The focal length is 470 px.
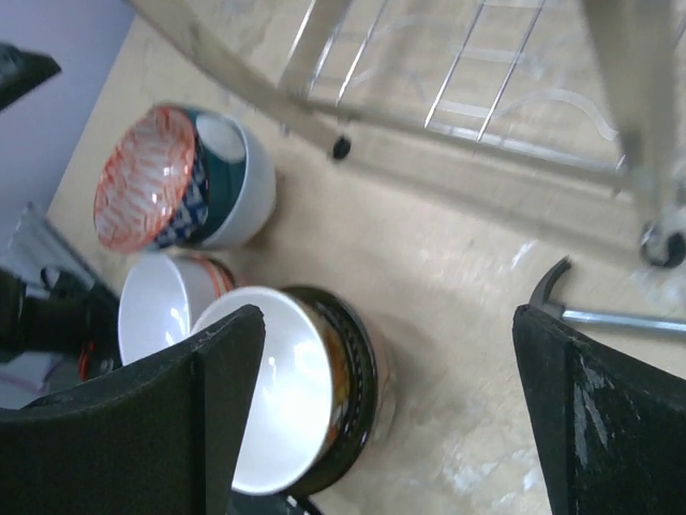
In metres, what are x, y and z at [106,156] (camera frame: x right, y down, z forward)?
(-0.316, -0.136, 0.665)

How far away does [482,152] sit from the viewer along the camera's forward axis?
0.33 meters

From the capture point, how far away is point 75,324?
545 millimetres

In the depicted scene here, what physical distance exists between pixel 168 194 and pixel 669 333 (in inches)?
13.50

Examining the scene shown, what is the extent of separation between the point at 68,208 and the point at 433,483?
640 millimetres

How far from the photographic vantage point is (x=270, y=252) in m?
0.43

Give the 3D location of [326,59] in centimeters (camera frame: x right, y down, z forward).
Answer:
(-1.4, -18.5, 44.3)

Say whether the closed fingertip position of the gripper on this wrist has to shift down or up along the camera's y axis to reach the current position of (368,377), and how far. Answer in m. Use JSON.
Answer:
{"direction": "down", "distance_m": 0.051}

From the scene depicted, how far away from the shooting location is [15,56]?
27.5 cm

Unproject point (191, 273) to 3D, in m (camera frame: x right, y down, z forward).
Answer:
(-0.107, 0.011, 0.347)

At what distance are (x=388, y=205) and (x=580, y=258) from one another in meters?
0.15

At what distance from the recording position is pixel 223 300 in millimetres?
294

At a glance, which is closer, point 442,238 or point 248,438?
point 248,438

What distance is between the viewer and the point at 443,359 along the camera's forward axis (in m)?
0.31

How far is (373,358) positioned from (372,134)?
202 mm

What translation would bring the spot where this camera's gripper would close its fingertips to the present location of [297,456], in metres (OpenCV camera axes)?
(-0.040, 0.095, 0.116)

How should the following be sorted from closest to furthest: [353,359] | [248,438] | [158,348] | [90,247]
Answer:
[353,359]
[248,438]
[158,348]
[90,247]

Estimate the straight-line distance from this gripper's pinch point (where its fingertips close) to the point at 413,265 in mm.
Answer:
195

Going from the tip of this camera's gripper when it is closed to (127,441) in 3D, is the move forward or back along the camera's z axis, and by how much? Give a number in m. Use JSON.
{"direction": "back", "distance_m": 0.072}

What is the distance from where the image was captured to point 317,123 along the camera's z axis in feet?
1.23

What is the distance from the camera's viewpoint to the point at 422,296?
329mm

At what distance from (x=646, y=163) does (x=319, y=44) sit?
0.29m

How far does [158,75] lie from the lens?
2.058 feet

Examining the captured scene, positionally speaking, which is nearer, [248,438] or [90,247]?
[248,438]

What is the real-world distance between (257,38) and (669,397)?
1.751ft

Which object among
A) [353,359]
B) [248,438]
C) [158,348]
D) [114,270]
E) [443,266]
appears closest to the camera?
[353,359]

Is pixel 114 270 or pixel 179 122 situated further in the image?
pixel 114 270
